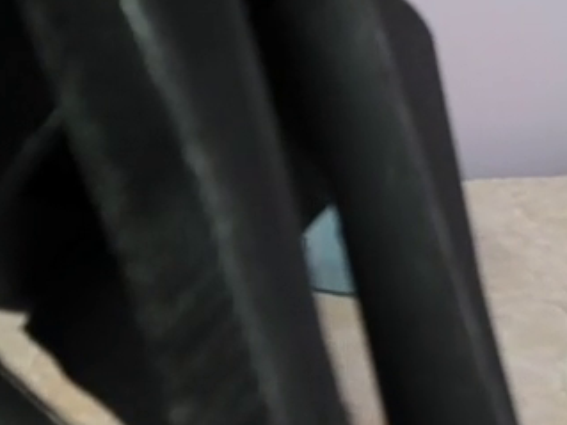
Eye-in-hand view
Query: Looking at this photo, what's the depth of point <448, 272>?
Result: around 3.3 in
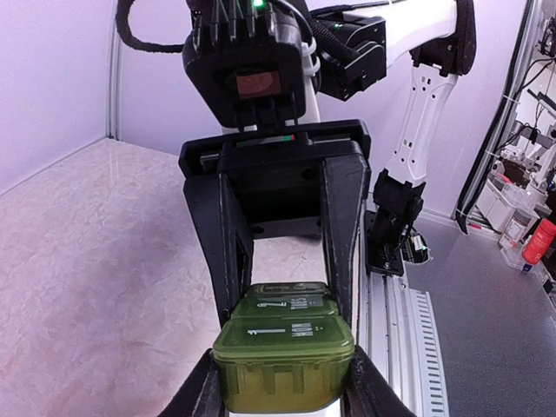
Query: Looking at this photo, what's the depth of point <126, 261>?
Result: around 16.1 in
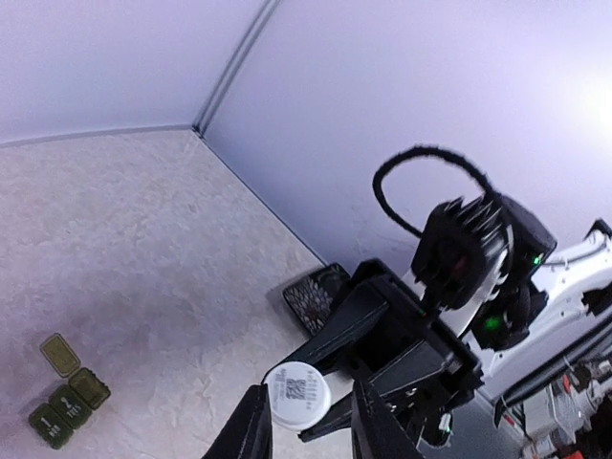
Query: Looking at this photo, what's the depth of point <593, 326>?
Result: around 20.1 in
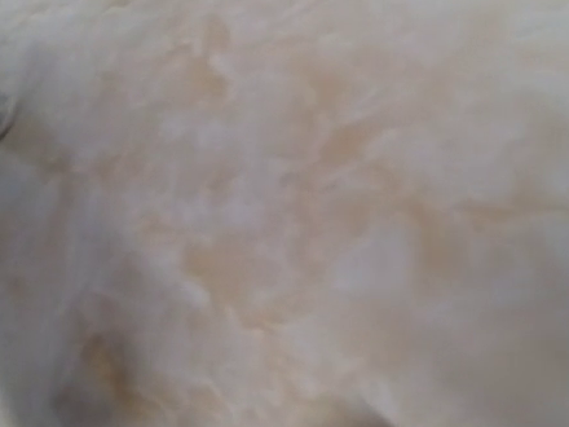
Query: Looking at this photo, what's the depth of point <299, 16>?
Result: around 9.4 in
